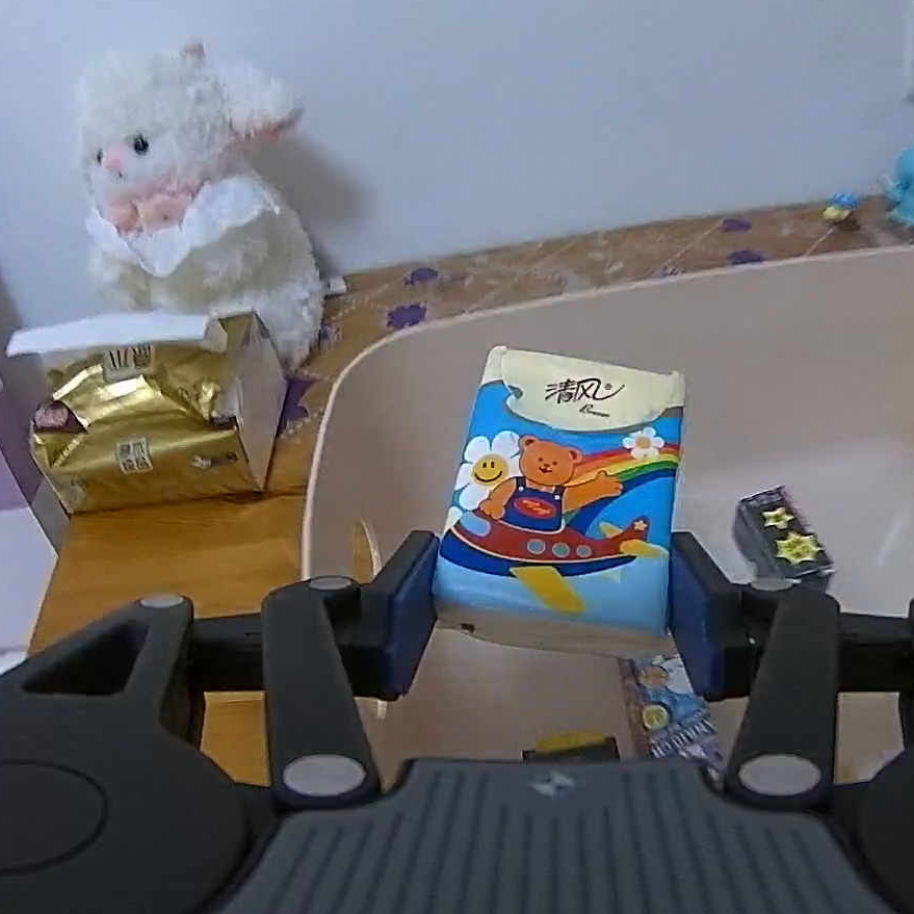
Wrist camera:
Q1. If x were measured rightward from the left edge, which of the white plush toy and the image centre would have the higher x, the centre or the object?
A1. the centre

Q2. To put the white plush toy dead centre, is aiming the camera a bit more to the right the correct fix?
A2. no

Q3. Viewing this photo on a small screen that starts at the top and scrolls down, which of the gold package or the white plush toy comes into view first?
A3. the white plush toy

